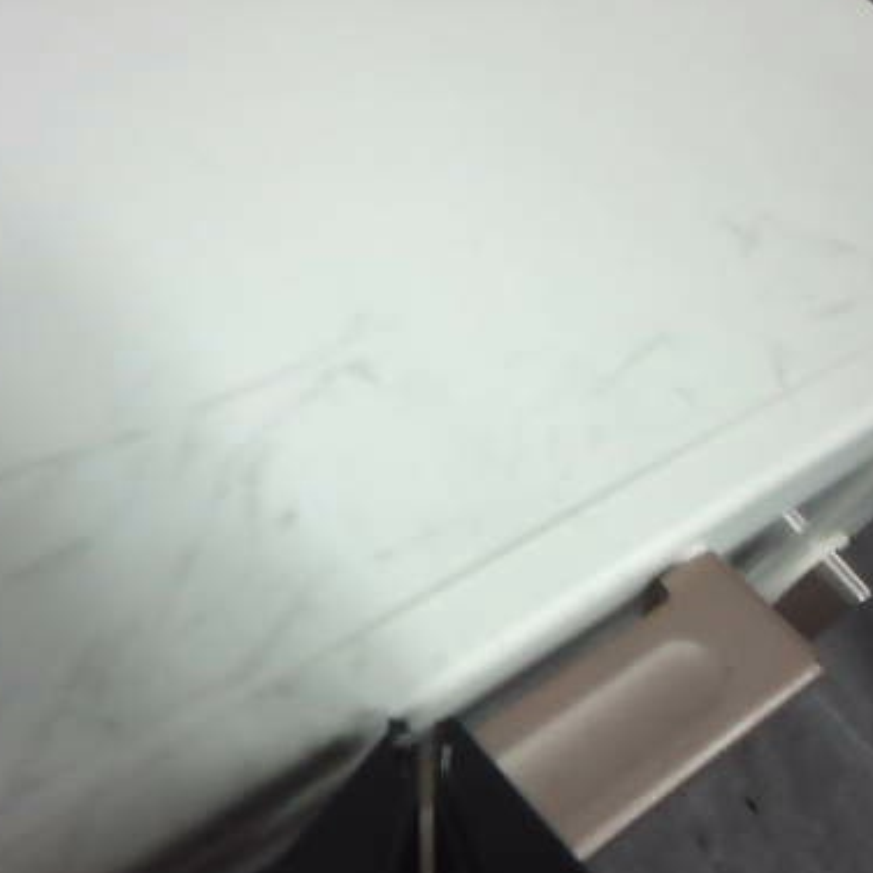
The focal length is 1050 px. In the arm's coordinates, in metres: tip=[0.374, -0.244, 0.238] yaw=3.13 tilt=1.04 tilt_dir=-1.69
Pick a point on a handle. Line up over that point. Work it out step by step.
Handle: pixel (655, 730)
Spot straight below the gripper: (428, 713)
Offset right in the image ≈ 0.035 m
Offset up in the image ≈ 0.007 m
Image right, in the arm's axes = (cos(yaw), sin(yaw)) = (cos(3.13), sin(3.13)) = (-1.000, 0.012)
Image up, in the arm's axes = (-sin(yaw), cos(yaw)) = (-0.012, -1.000)
Move = offset right × image right + offset up × image up = 0.035 × (-1.000, 0.012) + 0.007 × (-0.012, -1.000) = (-0.035, -0.007) m
New position = tip + move = (0.374, -0.244) + (-0.035, -0.007) = (0.339, -0.251) m
Distance to move = √((-0.035)² + (-0.007)²) = 0.036 m
Lined up already (within 0.02 m)? 0.036 ≥ 0.02, so no
